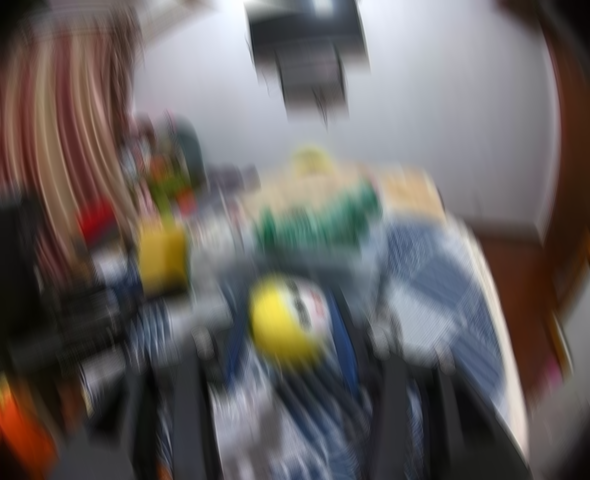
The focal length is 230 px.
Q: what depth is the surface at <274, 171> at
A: 1621 mm
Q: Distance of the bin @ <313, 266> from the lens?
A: 168 mm
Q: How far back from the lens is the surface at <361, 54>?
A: 1001 mm
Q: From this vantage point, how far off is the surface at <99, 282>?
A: 135 mm
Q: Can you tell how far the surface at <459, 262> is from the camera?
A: 199 mm
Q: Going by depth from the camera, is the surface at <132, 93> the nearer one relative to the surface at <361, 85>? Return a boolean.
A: False
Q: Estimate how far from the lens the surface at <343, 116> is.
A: 1276 mm
